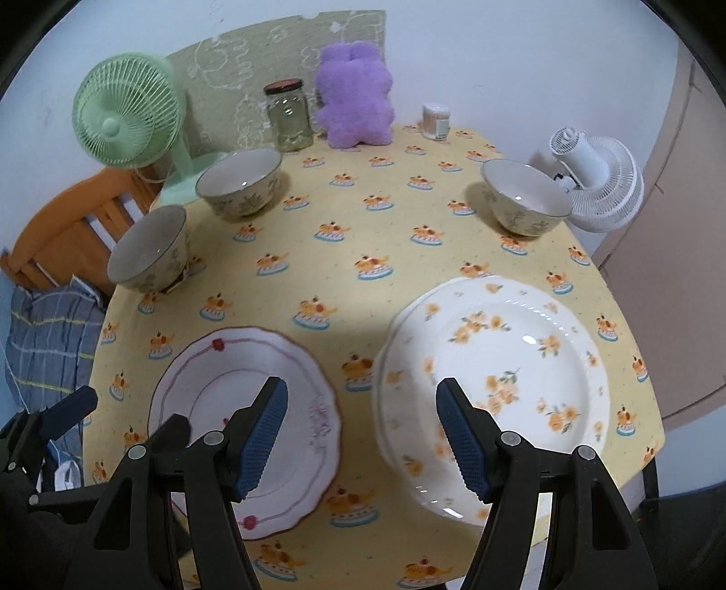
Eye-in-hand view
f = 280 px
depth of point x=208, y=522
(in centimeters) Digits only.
4.3
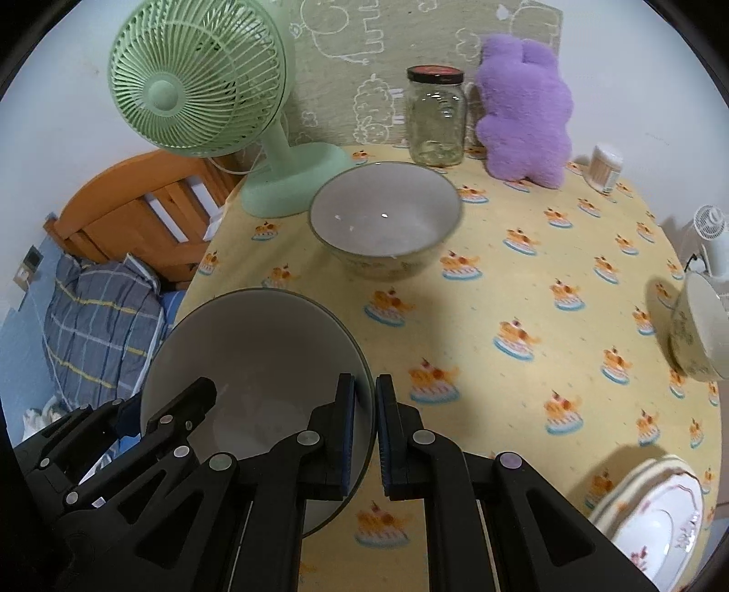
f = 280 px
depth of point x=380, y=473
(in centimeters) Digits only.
17.9
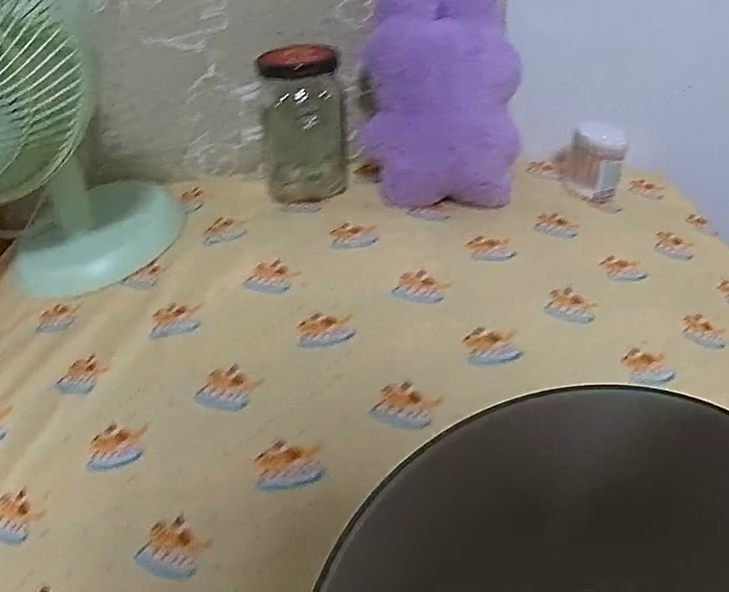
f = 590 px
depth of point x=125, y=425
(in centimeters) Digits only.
35.8
